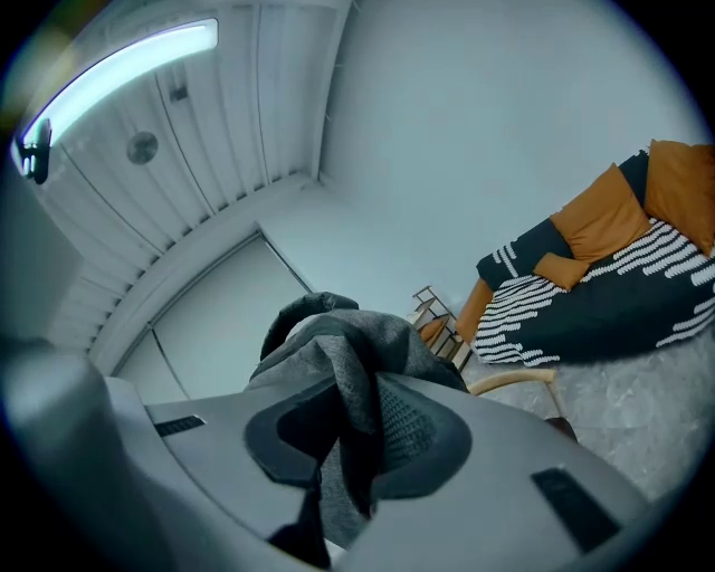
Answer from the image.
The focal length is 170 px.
- does the camera sit more than 1 m from the surface at (400, 289)
Reply YES or NO.
- YES
- What is the distance between the camera and the surface at (384, 240)?
- Estimated at 2.25 m.
- For the surface at (383, 223) and the surface at (393, 192), which is farther from the camera?
- I'd go with the surface at (383, 223).
